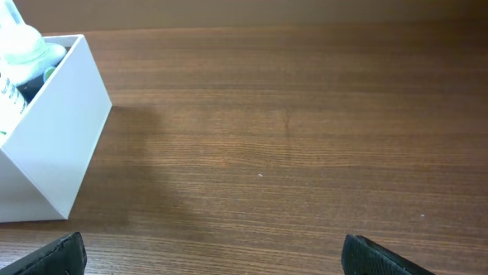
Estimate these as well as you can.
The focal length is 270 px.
Along where the gripper points, the separation between its tips and the square cream-white cardboard box at (21, 174) is 10.2 centimetres.
To line the gripper up with the square cream-white cardboard box at (21, 174), it needs to move 15.2 centimetres left.
